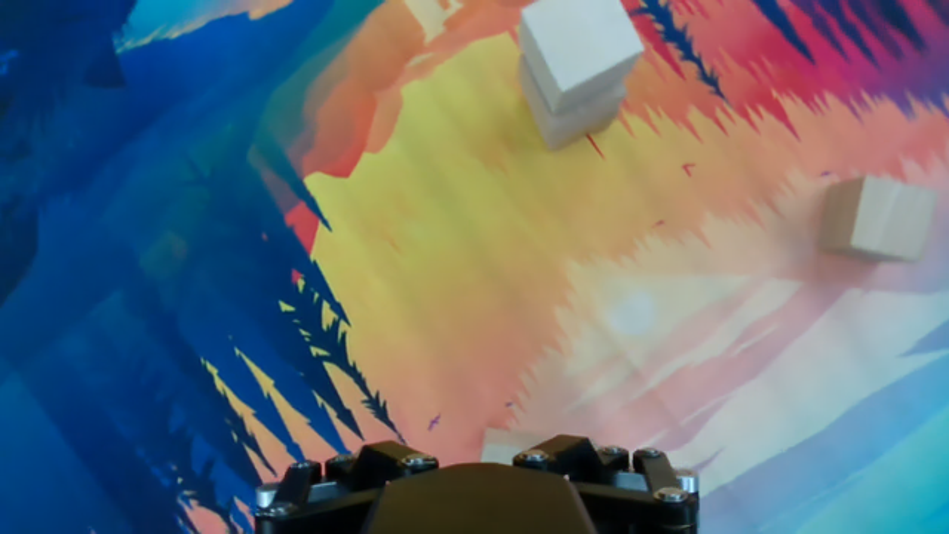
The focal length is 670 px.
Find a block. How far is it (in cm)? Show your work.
Location: (878, 209)
Edge pixels: (869, 258), (885, 180)
Apparent span = √((885 − 869)² + (258 − 180)²) = 80 px
Physical span ≈ 3.2 cm
Distance = focal length × physical span / apparent span = 670 × 3.2 / 80 = 26.8 cm
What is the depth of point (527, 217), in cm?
30.5
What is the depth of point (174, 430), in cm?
30.6
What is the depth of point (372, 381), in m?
0.305
